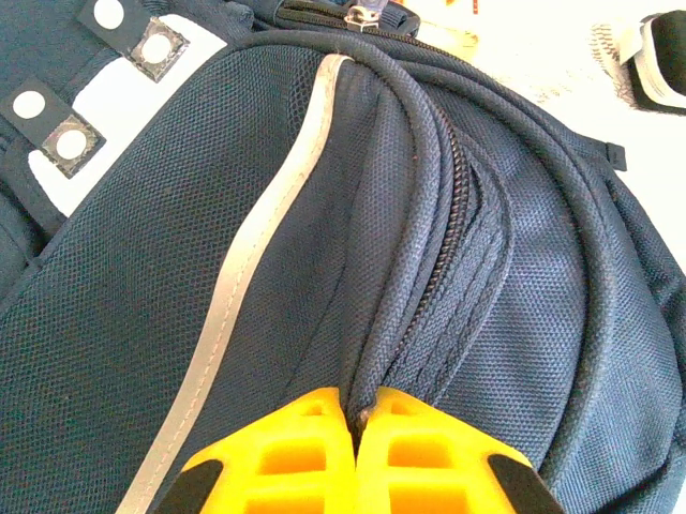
How far does the camera sit from pixel (563, 106)? Answer in a sentence.
=> Pixel (563, 106) sits 33.4 cm from the camera.
I need the actual distance from pixel (100, 314) to pixel (538, 74), not the on-screen one. Answer in a sentence.
=> Pixel (100, 314) and pixel (538, 74) are 35.5 cm apart.
Hey, which is nearer the camera, pixel (538, 74) or pixel (34, 492)? Answer in a sentence.
=> Of pixel (34, 492) and pixel (538, 74), the one nearer the lens is pixel (34, 492).
Am I right that pixel (100, 314) is closer to the camera than pixel (551, 75), or not? Write 1 for yes and 0 for no.
=> 1
Pixel (646, 149) — depth? Answer in a sentence.
=> As far as I can tell, pixel (646, 149) is 33.5 cm from the camera.
Say the depth of pixel (106, 376). Answer in a sentence.
=> Pixel (106, 376) appears at a camera distance of 13.4 cm.
